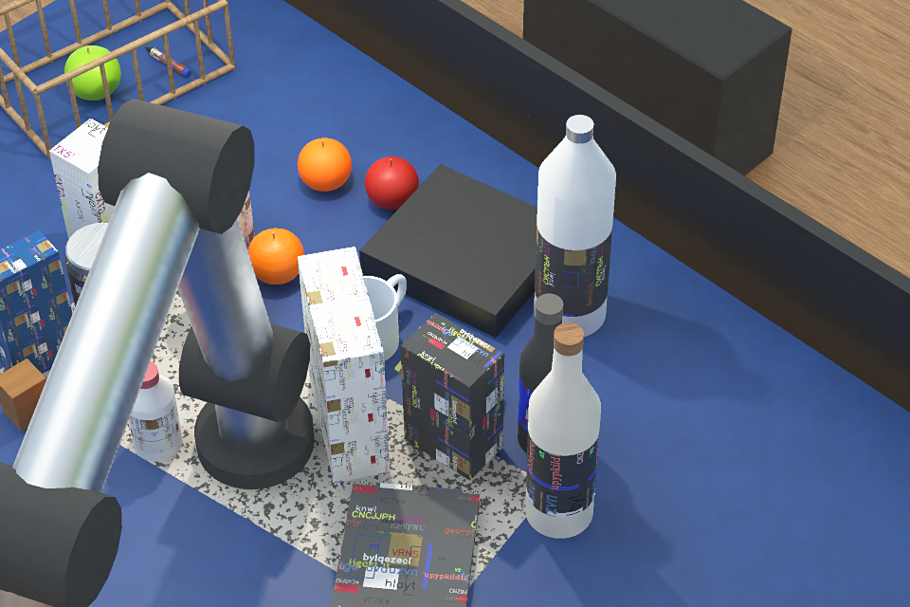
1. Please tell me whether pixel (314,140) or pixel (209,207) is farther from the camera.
pixel (314,140)
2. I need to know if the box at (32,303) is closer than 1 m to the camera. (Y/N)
N
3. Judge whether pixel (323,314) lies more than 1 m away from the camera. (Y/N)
Y
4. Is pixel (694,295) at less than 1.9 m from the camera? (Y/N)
N
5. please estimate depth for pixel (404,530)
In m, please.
2.17 m
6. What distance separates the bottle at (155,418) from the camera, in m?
2.20 m
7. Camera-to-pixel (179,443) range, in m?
2.26 m
